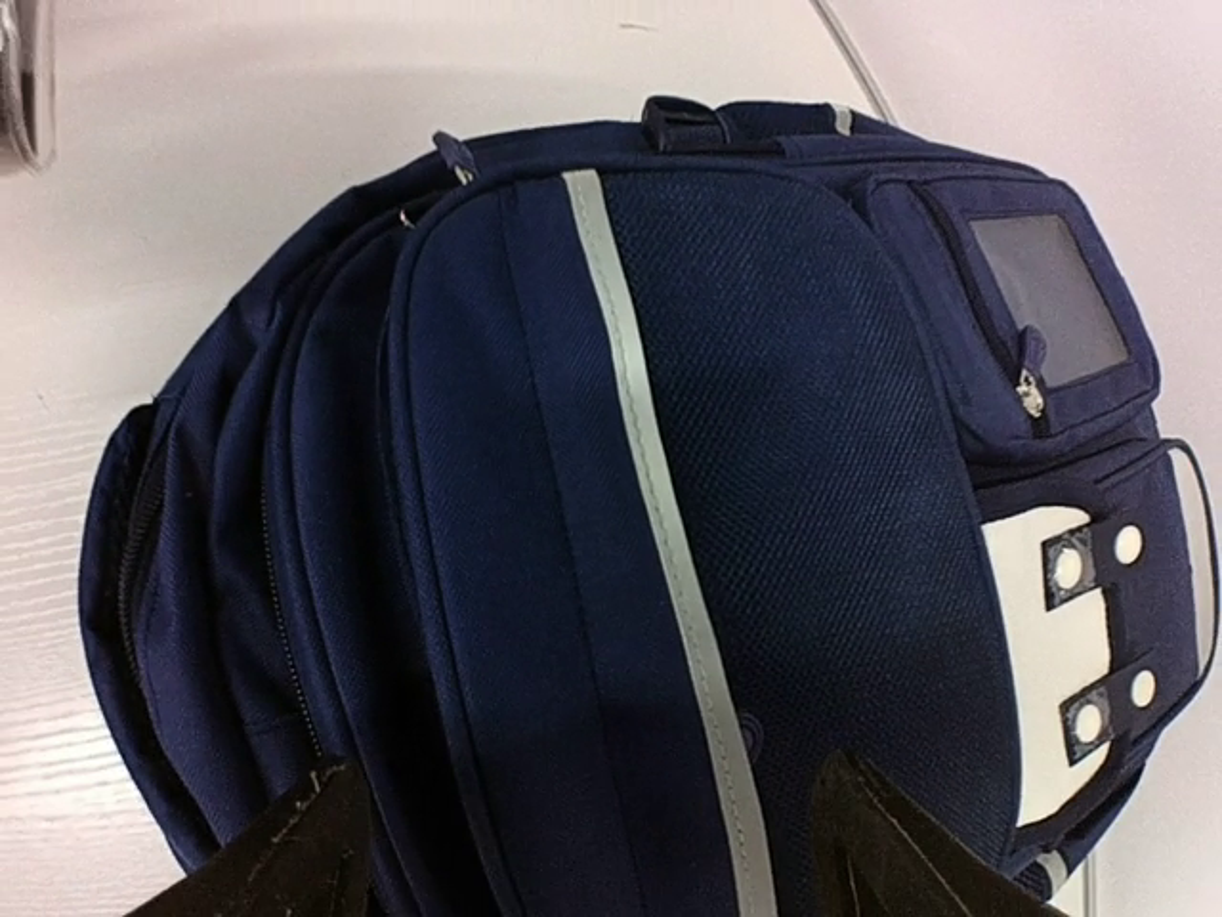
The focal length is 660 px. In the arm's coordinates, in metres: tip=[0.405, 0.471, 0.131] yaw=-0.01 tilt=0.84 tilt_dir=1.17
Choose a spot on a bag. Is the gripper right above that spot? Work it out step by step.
Bag: at (625, 472)
Spot straight below the gripper: (562, 767)
Offset right in the image ≈ 0.013 m
Offset up in the image ≈ 0.058 m
Image right, in the arm's axes = (cos(yaw), sin(yaw)) = (cos(-0.01), sin(-0.01)) = (1.000, -0.010)
Image up, in the arm's axes = (-sin(yaw), cos(yaw)) = (0.010, 1.000)
Move = offset right * image right + offset up * image up = 0.013 * (1.000, -0.010) + 0.058 * (0.010, 1.000) = (0.014, 0.058) m
Goal = tip + move = (0.405, 0.471) + (0.014, 0.058) = (0.419, 0.529) m
Length of the move = sqrt(0.014^2 + 0.058^2) = 0.060 m
Lined up (within 0.02 m)? 0.060 >= 0.02, so no
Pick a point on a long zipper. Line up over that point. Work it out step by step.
Long zipper: at (1024, 381)
Spot straight below the gripper: (562, 767)
Offset right in the image ≈ 0.173 m
Offset up in the image ≈ 0.107 m
Image right, in the arm's axes = (cos(yaw), sin(yaw)) = (cos(-0.01), sin(-0.01)) = (1.000, -0.010)
Image up, in the arm's axes = (-sin(yaw), cos(yaw)) = (0.010, 1.000)
Move = offset right * image right + offset up * image up = 0.173 * (1.000, -0.010) + 0.107 * (0.010, 1.000) = (0.174, 0.105) m
Goal = tip + move = (0.405, 0.471) + (0.174, 0.105) = (0.579, 0.576) m
Length of the move = sqrt(0.174^2 + 0.105^2) = 0.203 m
Lined up already (within 0.02 m)? 0.203 >= 0.02, so no
